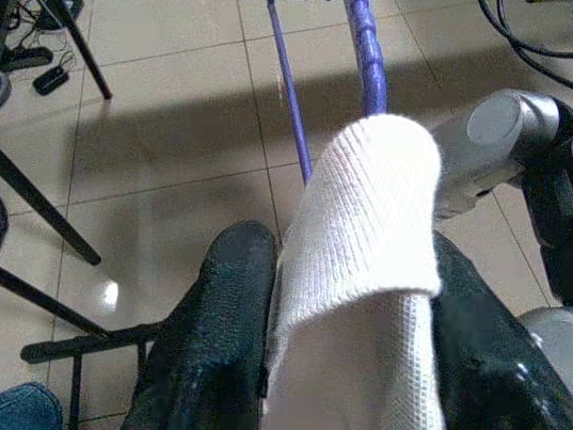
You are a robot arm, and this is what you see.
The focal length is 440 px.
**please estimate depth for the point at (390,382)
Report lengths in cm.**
6.2

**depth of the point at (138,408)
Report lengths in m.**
0.058

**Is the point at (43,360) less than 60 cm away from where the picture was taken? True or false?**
false

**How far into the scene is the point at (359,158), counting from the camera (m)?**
0.062

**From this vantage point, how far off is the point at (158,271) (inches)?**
39.9

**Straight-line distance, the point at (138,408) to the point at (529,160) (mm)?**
428

